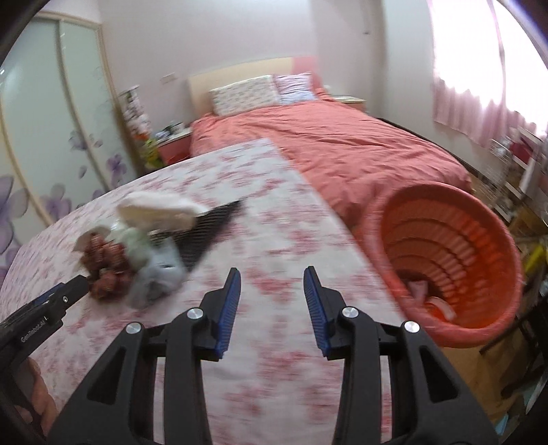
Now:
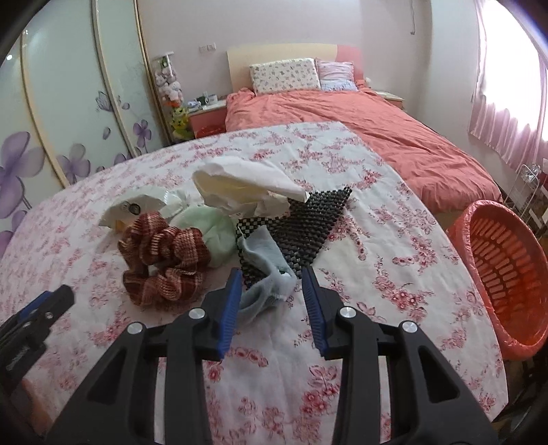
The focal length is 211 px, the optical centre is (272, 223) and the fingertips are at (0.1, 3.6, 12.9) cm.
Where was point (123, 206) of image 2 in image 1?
[86, 235]
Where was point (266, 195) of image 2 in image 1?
[167, 216]
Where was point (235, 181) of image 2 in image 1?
[141, 208]
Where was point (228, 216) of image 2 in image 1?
[146, 233]
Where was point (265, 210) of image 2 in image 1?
[167, 226]
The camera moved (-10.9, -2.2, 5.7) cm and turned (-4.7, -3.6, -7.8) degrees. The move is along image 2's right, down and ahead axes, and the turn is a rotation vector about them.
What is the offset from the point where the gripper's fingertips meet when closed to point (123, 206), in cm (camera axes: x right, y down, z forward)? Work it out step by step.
Same point in image 1: (86, 235)
Lens distortion: too large to triangulate
Estimated depth ~ 21.7 cm
Right of the camera ~ -18.7 cm
Down from the camera ~ -2.2 cm
Offset = (right, down, depth) - fingertips = (-18.7, -2.2, 21.7) - (0.1, 3.6, 12.9) = (-18.8, -5.8, 8.8) cm
Between the fingers? no
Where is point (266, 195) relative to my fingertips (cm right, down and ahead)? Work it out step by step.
Same point in image 1: (167, 216)
Lens distortion: too large to triangulate
Estimated depth ~ 19.0 cm
Right of the camera = (x - centre x) * depth / focal length = (266 - 272) * 19.0 / 211 = -0.5 cm
Down from the camera = (y - centre y) * depth / focal length = (195 - 223) * 19.0 / 211 = -2.5 cm
Offset = (right, down, depth) - fingertips = (-0.5, -2.5, 19.0) - (0.1, 3.6, 12.9) = (-0.6, -6.1, 6.1) cm
Between the fingers? no
